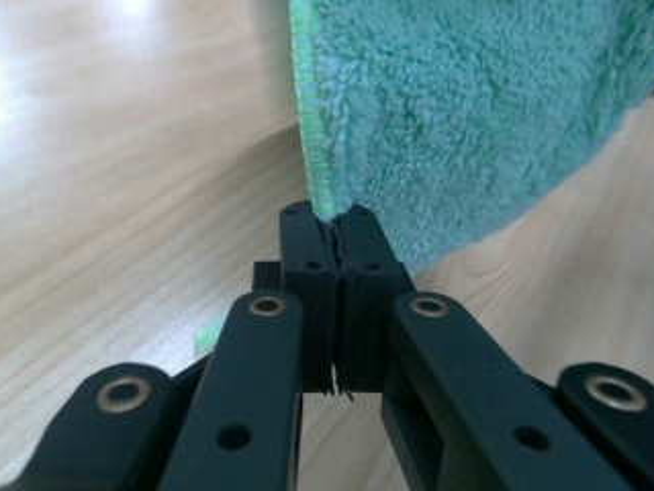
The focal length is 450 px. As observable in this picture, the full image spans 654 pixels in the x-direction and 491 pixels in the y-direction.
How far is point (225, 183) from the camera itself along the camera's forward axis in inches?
8.65

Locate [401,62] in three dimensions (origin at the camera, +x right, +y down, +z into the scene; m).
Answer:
(0.018, -0.046, 0.112)

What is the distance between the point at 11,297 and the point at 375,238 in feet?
0.47

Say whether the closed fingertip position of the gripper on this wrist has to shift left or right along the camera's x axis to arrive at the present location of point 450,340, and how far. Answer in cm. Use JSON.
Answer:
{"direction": "right", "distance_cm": 2.2}

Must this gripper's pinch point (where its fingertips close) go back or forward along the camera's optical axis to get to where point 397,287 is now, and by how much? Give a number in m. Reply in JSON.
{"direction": "back", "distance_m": 0.023}

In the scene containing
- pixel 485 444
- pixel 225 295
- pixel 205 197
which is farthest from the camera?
pixel 205 197

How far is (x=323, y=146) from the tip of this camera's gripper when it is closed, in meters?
0.02

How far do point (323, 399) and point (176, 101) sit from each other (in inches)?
7.36

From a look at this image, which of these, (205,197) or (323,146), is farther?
(205,197)

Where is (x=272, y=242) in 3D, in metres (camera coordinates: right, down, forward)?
(-0.025, -0.001, 0.204)

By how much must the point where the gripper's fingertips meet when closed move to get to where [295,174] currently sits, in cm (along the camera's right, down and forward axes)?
(-1.4, -3.3, 12.9)

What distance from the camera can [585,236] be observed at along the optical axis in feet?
0.86

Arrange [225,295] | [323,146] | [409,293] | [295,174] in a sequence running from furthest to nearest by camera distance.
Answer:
[295,174] > [225,295] > [323,146] > [409,293]

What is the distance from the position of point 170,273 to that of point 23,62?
0.17m

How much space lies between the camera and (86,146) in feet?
0.70

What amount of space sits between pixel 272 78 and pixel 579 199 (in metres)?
0.21

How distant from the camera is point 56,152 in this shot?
20.5 centimetres

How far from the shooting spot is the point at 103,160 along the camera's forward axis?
0.21 meters

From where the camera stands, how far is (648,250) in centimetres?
26.7

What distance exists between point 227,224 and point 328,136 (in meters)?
0.11

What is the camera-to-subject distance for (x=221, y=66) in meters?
0.28

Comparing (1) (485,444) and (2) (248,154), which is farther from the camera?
(2) (248,154)

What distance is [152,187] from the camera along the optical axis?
0.676 feet

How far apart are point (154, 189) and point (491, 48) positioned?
0.499 ft

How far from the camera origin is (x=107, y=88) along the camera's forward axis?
0.24 meters

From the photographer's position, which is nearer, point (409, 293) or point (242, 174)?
point (409, 293)

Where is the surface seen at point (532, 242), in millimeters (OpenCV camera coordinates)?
(110, -2, 248)
